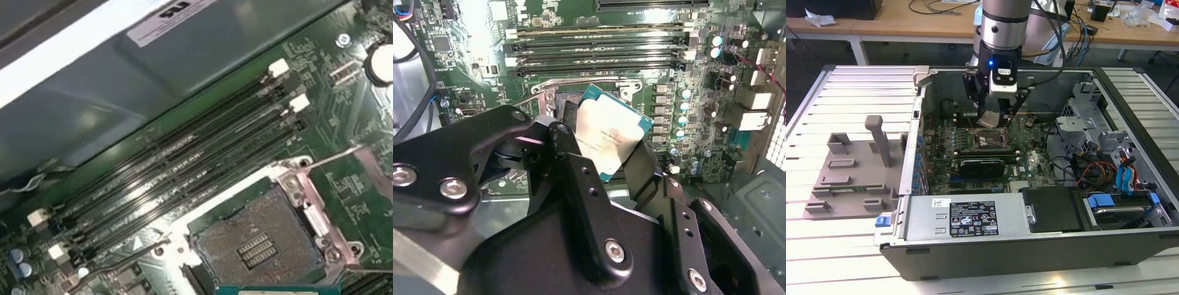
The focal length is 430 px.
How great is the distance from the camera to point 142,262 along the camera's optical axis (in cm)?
24.4

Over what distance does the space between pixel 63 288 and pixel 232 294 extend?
14.2 cm

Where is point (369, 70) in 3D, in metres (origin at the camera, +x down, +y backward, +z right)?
(-0.042, -0.226, 0.093)

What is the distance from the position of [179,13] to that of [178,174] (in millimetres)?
120

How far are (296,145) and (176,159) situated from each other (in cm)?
6.7

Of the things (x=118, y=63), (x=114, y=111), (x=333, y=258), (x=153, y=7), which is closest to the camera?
(x=153, y=7)

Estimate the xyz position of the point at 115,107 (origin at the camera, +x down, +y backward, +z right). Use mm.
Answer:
(-16, -188, -33)

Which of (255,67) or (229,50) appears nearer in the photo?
(229,50)

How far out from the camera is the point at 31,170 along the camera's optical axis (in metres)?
0.224

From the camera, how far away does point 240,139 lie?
9.24 inches

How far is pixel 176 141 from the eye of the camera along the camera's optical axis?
24.0 centimetres

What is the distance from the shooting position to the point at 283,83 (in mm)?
231

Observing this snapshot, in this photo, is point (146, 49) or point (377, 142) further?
point (377, 142)

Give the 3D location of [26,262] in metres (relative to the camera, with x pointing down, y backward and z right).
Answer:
(0.064, -0.247, -0.094)

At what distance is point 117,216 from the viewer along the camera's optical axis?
24.4cm

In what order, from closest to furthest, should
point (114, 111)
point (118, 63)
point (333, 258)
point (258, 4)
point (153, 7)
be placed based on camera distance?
point (153, 7)
point (118, 63)
point (258, 4)
point (114, 111)
point (333, 258)

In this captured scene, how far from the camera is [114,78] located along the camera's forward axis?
15.2cm

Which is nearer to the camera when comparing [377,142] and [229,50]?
[229,50]

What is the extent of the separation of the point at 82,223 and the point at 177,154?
0.065m

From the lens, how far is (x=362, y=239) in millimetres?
228

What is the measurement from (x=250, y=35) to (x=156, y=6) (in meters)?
0.112

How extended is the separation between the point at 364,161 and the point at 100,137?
144mm

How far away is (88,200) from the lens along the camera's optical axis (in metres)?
0.246
